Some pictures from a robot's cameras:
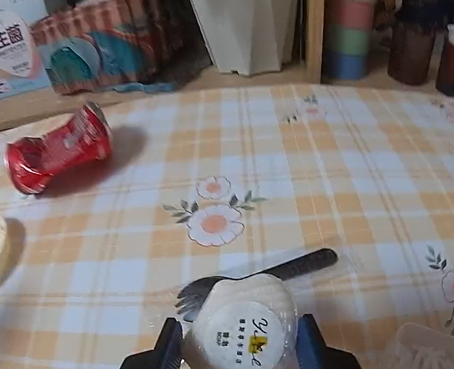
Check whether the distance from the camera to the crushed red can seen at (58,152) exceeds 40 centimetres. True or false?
False.
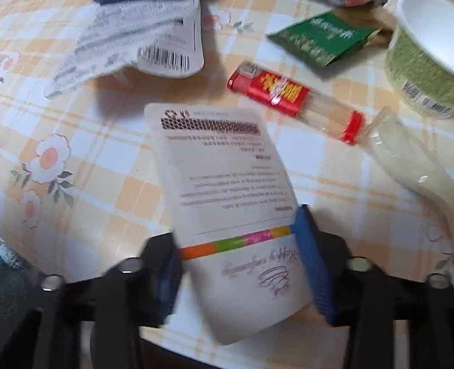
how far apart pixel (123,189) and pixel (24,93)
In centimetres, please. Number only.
15.9
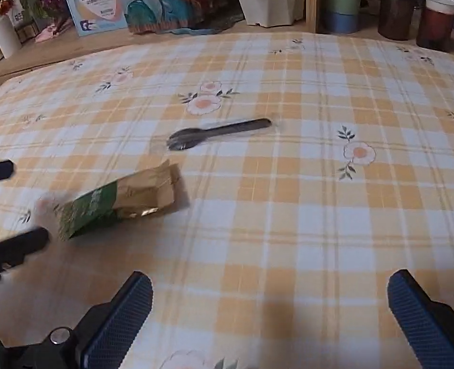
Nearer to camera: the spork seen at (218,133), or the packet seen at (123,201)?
packet
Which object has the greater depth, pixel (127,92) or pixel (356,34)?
pixel (356,34)
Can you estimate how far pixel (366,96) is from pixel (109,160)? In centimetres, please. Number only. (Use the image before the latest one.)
17.4
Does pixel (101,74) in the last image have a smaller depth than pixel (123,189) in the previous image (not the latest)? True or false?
False.
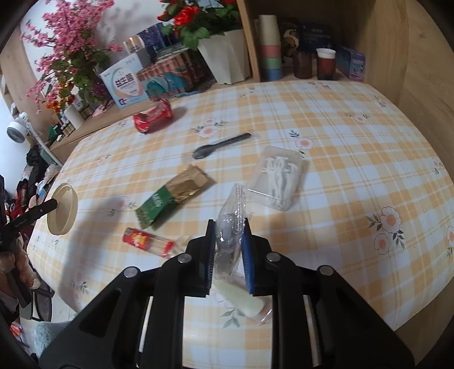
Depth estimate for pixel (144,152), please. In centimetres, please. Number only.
33.9
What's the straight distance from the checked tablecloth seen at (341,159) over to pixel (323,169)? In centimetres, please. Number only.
3.9
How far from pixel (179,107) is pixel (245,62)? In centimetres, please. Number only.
27.9
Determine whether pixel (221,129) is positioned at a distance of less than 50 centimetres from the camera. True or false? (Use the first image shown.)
True.
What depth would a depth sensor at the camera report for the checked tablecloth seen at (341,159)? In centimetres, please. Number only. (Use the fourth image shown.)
22.2
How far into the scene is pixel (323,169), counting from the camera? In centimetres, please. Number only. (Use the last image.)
21.9
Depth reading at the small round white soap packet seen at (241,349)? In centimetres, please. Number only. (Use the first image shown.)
10.7
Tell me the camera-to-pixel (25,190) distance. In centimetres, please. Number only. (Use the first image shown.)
25.8
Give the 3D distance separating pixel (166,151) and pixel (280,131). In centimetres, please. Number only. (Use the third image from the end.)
7.4
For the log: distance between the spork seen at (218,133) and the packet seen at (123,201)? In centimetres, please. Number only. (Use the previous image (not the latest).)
11.5
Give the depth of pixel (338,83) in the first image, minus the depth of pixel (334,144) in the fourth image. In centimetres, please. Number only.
20.9
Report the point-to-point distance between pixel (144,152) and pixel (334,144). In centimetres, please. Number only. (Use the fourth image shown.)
36.3
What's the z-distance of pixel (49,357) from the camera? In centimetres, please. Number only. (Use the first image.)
16.5
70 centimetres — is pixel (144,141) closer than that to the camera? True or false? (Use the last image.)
True.
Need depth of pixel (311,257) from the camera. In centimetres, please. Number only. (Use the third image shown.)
19.4
